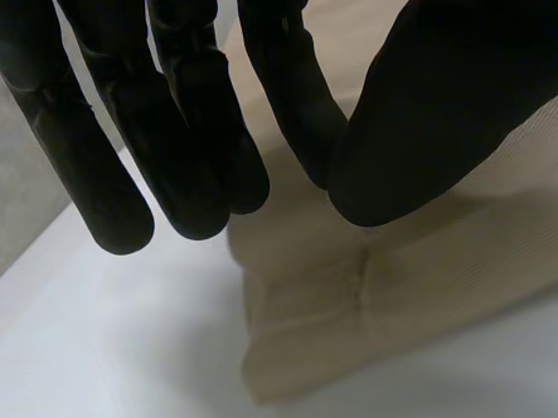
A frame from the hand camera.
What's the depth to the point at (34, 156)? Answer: 19.3 inches.
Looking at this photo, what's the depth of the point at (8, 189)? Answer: 18.6 inches.
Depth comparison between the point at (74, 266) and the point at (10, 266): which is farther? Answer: The point at (10, 266).
